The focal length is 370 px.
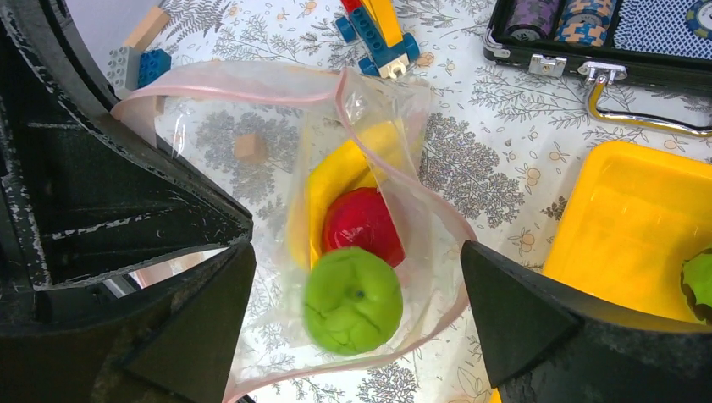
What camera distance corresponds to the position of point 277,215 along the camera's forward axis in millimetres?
395

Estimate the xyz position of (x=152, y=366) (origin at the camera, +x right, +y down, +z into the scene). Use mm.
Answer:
(-44, 35, 78)

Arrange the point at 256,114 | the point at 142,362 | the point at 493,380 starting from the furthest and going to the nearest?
the point at 256,114 > the point at 493,380 > the point at 142,362

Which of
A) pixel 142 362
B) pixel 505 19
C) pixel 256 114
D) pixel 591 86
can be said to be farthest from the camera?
pixel 256 114

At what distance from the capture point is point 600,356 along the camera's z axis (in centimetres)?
6.4

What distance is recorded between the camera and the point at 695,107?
0.993 ft

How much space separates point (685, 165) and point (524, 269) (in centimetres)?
22.0

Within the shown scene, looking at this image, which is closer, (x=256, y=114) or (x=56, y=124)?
(x=56, y=124)

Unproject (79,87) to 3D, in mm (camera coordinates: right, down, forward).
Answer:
(-90, -37, 119)

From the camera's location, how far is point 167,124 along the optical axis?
0.478 metres

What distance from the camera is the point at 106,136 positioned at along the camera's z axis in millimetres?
122

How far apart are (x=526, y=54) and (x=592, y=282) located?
0.664 ft

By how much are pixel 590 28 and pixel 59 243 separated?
38.1cm

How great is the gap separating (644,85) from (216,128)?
44.6 cm

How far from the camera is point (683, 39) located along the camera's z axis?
29.3 cm

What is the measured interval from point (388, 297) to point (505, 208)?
0.508 feet

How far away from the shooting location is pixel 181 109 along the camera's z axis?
47.6 centimetres

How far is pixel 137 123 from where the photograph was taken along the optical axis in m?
0.141

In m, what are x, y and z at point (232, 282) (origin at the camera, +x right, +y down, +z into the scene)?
(-0.042, 0.028, 0.125)

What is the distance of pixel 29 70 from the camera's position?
0.349ft

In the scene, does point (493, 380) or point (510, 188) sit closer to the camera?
point (493, 380)

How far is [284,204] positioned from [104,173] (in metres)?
0.263
